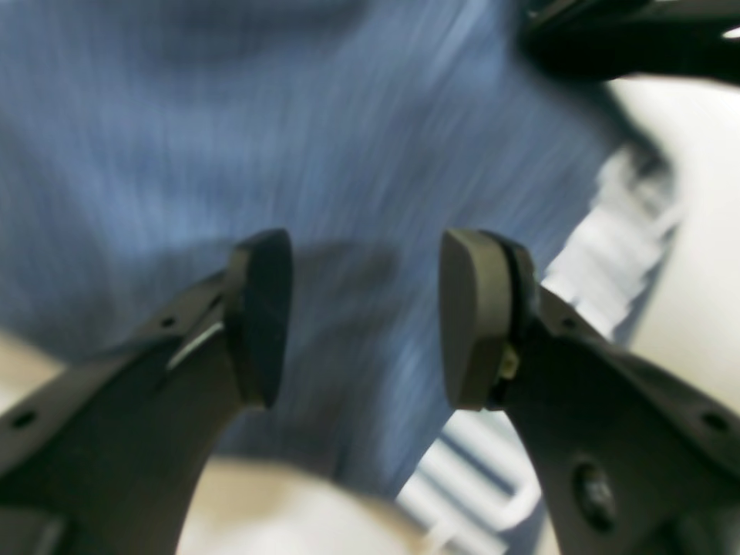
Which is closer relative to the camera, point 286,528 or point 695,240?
point 286,528

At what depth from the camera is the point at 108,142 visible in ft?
0.502

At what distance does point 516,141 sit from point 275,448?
0.554 ft

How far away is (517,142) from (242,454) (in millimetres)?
177

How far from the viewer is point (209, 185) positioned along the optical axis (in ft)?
0.524

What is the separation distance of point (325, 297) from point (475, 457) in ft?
0.296

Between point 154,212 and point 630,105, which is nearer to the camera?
point 154,212

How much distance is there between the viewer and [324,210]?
0.170 metres

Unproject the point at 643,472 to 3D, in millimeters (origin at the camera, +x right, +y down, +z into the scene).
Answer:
(38, 27, 57)

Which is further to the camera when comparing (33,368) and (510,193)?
(510,193)

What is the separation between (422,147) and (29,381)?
16.9cm

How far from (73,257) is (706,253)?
0.954 feet

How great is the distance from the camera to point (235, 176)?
163mm

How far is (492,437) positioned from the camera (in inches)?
6.86

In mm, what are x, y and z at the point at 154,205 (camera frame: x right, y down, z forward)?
(-79, -26, 154)

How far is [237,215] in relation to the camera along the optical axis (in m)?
0.161

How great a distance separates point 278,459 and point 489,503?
8.8 cm

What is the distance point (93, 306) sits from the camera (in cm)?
14.5

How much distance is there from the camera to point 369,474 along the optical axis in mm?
160

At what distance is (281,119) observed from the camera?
170mm

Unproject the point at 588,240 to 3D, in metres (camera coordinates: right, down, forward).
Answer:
(0.105, -0.018, 0.198)
